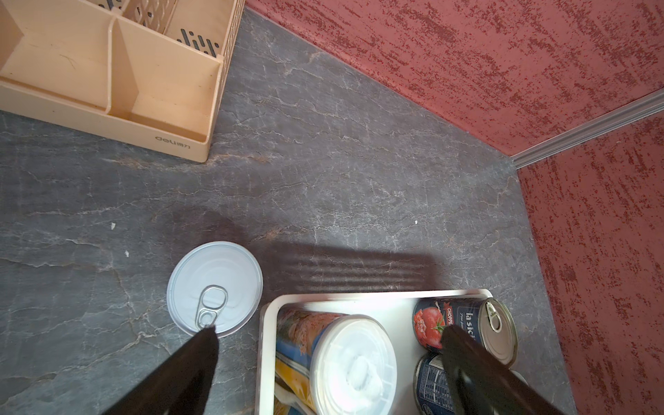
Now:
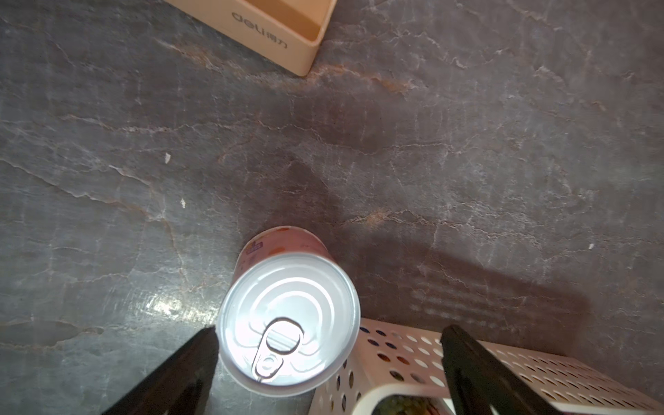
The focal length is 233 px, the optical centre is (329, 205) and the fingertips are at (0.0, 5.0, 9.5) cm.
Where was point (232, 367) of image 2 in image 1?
[181, 324]
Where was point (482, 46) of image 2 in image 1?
[308, 132]
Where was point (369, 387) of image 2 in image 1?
[272, 304]
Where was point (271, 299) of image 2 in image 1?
[201, 275]
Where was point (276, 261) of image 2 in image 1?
[200, 251]
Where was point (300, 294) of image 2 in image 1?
[219, 268]
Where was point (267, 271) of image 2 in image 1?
[195, 258]
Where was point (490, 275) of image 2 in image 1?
[361, 254]
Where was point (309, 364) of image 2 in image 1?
[235, 313]
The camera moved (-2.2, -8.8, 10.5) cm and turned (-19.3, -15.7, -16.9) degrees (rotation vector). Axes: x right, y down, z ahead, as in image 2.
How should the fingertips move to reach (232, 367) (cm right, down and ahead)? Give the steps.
Same point in image 1: (181, 324)
Lens distortion: small
Corrected for the turn = (181, 324) rotated by (19.3, 15.7, 16.9) degrees = (254, 200)
Shift in y = 200 − 367 = -167 px
Pixels from centre = 200 − 205 = -5 px
Depth = (focal length × move down − pixels from centre × move ahead) / shift = (233 × (-8.8) − (-5) × 10.5) / (-167) = (-2050.4 − (-52.5)) / (-167) = -1997.9 / (-167) = 12.0 cm
Right of the camera ≈ -5.0 cm
Down from the camera ≈ 7.8 cm
From the fingertips = (right, down, depth) − fingertips = (-5.0, 7.8, 12.0) − (0.0, 5.0, 9.5) = (-5.0, 2.8, 2.5) cm
If I closed now, would that point be between the fingertips? no
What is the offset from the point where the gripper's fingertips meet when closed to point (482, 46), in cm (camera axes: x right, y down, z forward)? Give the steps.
Same point in image 1: (308, 132)
Lens distortion: small
Corrected for the turn = (308, 132) rotated by (19.3, 15.7, 16.9) degrees = (415, 35)
Shift in x = 415 − 482 = -67 px
Pixels from centre = 415 − 329 = 86 px
Depth = (focal length × move right − pixels from centre × move ahead) / shift = (233 × (-2.2) − 86 × 10.5) / (-67) = (-512.6 − 903) / (-67) = -1415.6 / (-67) = 21.1 cm
Right of the camera ≈ 13.9 cm
Down from the camera ≈ -13.5 cm
From the fingertips = (right, down, depth) − fingertips = (13.9, -13.5, 21.1) − (0.0, 5.0, 9.5) = (13.9, -18.5, 11.6) cm
If I closed now, would that point be between the fingertips? no
